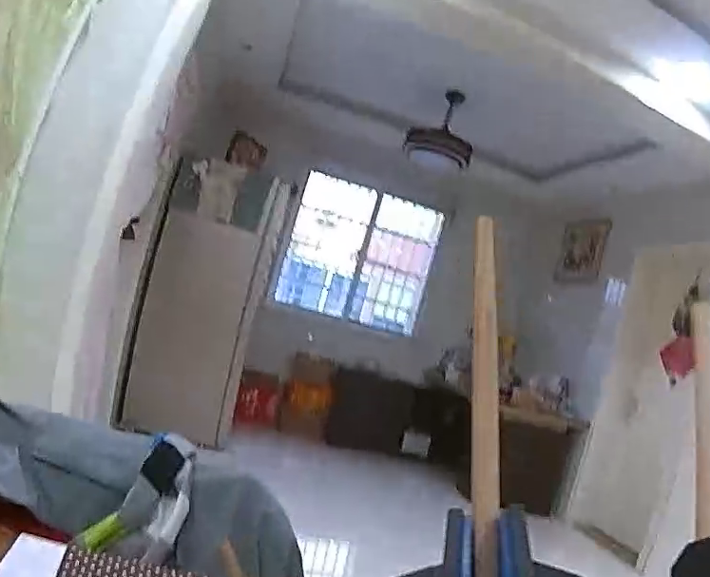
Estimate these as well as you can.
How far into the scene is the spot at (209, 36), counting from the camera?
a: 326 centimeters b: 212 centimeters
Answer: a
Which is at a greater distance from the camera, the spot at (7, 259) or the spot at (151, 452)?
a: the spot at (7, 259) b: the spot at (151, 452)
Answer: a
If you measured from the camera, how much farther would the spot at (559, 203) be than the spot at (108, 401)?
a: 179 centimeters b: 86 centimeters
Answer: a
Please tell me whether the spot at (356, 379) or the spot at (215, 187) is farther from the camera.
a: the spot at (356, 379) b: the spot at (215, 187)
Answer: a
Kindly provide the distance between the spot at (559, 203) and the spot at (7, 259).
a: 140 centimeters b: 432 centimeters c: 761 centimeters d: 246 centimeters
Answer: b
